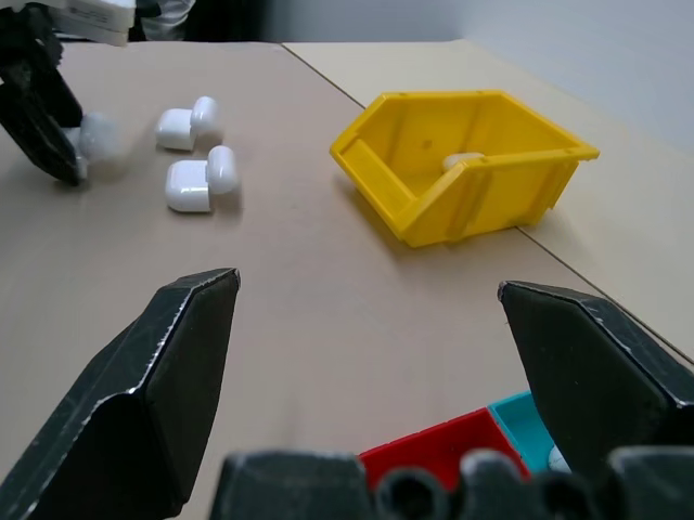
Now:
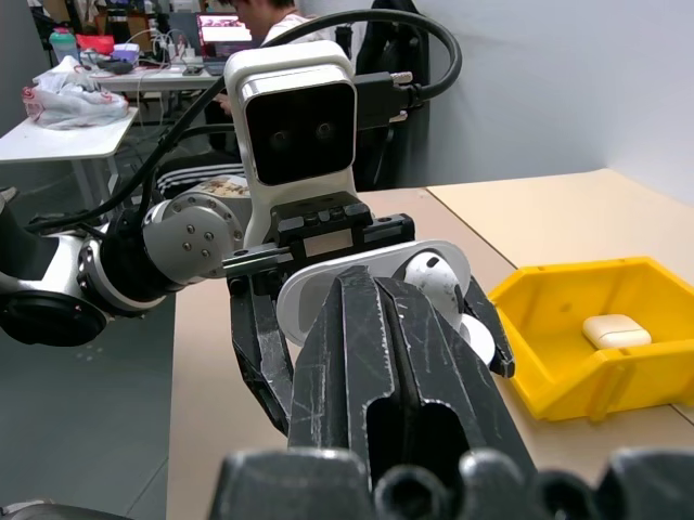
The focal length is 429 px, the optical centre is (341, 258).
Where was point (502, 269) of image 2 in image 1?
hidden
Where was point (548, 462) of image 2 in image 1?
[410, 282]
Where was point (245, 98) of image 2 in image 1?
out of view
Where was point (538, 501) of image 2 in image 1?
on the gripper
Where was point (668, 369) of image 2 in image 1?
[520, 184]
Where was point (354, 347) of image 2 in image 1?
on the gripper
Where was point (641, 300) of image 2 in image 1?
[495, 136]
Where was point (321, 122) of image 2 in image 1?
out of view
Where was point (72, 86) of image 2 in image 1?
out of view
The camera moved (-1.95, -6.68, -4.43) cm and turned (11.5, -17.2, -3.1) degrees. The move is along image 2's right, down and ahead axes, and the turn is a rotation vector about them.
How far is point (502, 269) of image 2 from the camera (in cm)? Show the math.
Match in image 1: hidden, so can't triangulate
Estimated depth ≈ 51.7 cm
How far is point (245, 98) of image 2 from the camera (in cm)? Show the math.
Match in image 1: out of view, so can't triangulate
Estimated depth ≈ 13.9 cm
